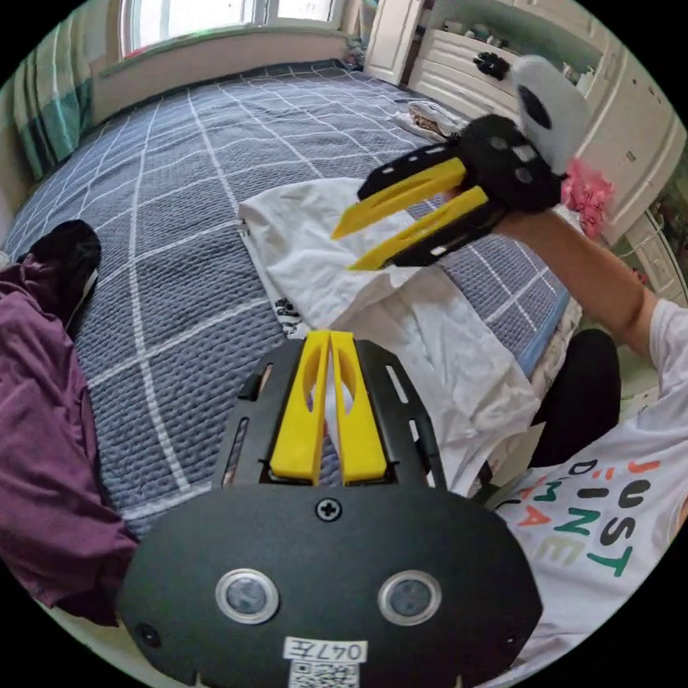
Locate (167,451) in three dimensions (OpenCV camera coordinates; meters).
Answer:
(-0.177, 0.112, 0.177)

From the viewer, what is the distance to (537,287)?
0.388 metres

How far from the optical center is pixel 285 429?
73mm

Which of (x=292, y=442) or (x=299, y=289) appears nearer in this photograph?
(x=292, y=442)

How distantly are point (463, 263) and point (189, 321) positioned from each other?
42.9 cm

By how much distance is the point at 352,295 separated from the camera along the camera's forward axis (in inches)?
9.65

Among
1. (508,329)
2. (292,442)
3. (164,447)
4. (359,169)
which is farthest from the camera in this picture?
(359,169)

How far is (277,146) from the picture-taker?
0.413 meters

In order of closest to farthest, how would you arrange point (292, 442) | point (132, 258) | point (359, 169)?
point (292, 442) < point (132, 258) < point (359, 169)

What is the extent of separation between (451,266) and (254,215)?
0.327m

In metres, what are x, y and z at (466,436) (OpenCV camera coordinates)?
(0.133, 0.101, 0.219)

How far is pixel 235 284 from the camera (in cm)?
26.0

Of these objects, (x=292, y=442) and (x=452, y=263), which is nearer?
(x=292, y=442)

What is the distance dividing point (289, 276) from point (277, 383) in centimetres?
20.2

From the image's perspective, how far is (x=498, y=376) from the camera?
0.826ft

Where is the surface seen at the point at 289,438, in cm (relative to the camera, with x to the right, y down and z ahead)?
(-1.8, 3.1, 7.0)

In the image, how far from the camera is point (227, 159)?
14.19 inches

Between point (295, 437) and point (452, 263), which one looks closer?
point (295, 437)

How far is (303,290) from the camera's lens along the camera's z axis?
258 millimetres

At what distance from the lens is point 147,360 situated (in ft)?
0.665

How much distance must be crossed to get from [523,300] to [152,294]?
0.616 meters

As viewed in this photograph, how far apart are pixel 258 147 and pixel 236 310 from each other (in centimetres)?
45.4

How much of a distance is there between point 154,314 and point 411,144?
791 millimetres
